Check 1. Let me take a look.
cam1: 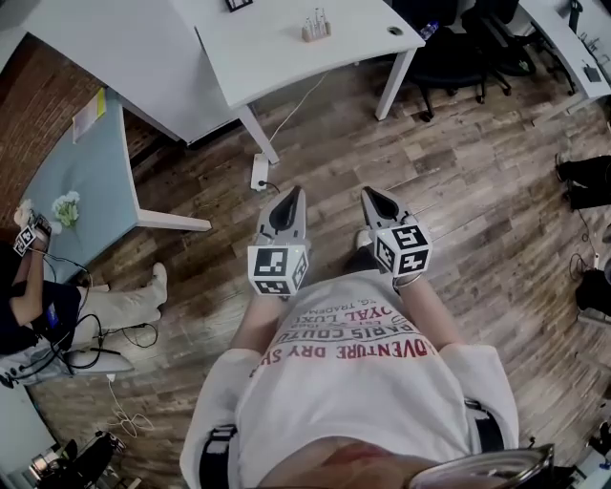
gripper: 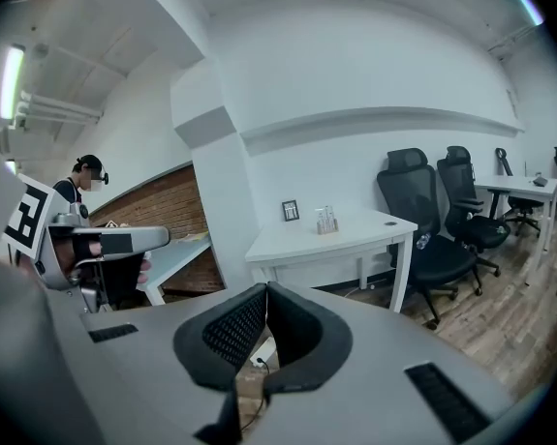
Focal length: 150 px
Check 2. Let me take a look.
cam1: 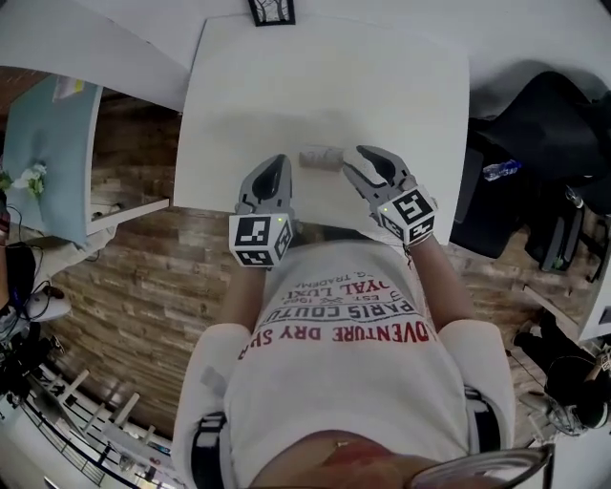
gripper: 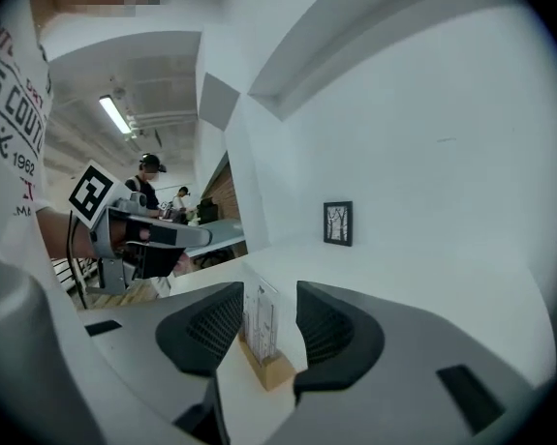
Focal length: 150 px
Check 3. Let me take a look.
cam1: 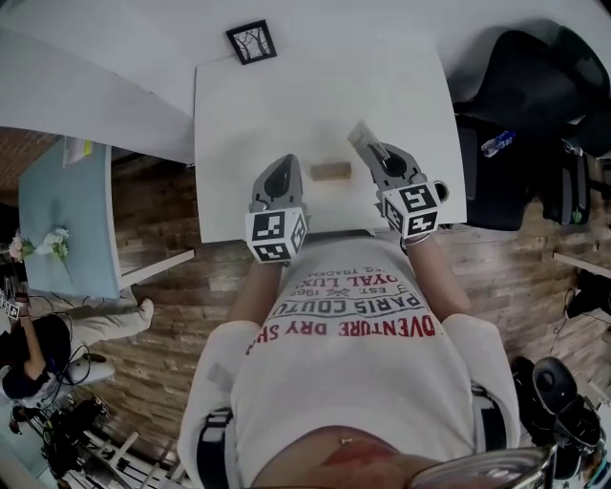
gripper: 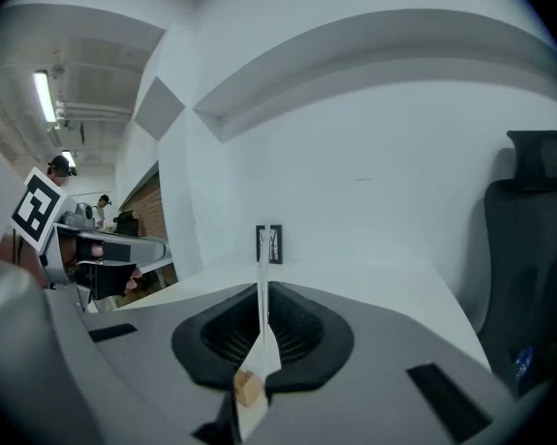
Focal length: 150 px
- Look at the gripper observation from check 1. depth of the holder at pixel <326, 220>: 73.2 cm
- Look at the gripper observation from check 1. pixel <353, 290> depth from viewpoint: 127.0 cm
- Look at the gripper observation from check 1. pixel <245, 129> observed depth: 90.6 cm
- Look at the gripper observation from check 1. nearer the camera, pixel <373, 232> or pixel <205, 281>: pixel <373, 232>
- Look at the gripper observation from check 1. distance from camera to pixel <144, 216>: 134.8 cm
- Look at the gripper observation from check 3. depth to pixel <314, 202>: 49.1 cm
